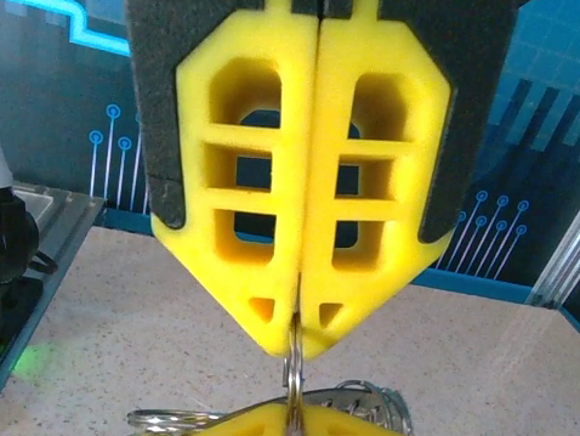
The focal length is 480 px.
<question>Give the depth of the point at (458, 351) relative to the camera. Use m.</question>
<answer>0.564</answer>
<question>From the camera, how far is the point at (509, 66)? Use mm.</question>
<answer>641</answer>
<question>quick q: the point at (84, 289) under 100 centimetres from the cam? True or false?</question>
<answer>True.</answer>
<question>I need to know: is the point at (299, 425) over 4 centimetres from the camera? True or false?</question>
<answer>True.</answer>
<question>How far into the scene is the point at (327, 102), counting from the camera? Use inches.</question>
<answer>2.8</answer>
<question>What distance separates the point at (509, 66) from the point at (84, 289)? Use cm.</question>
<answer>59.3</answer>
